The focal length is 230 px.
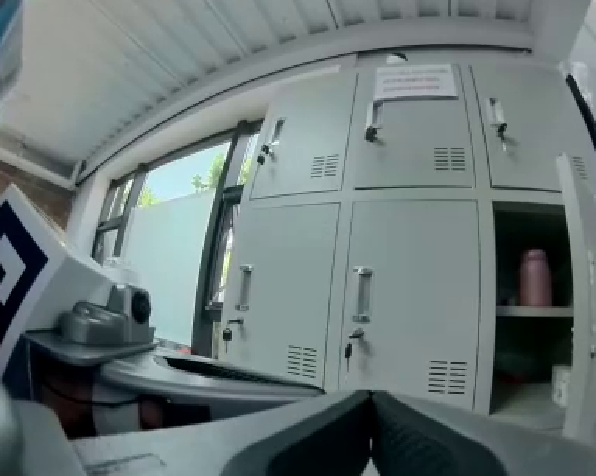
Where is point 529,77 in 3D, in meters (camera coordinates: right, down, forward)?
(0.581, -0.490, 0.387)

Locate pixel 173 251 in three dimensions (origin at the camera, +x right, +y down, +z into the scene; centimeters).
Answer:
(-113.3, 9.7, 215.8)

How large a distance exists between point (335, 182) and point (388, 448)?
0.53 metres

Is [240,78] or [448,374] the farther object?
[240,78]

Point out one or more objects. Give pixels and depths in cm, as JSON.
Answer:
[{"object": "open locker door", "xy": [588, 325], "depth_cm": 12.1}, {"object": "pink bottle", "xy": [536, 277], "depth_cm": 32.8}, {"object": "grey lockers", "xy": [358, 265], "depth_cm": 45.9}]

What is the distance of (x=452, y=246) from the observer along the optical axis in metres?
0.38

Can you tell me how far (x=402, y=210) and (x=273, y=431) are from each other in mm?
461

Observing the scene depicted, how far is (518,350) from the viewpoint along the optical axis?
0.46 m

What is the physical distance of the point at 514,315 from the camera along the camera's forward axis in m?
0.31

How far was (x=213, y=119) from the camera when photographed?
2.15 m

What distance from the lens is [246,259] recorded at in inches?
23.98

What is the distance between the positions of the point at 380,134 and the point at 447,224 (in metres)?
0.28

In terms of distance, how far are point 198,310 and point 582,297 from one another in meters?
1.87

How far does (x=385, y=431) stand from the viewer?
76mm

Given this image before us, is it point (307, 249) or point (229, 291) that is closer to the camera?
point (307, 249)

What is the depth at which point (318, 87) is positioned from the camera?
703 millimetres

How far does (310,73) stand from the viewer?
152.2 centimetres

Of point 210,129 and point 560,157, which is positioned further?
point 210,129
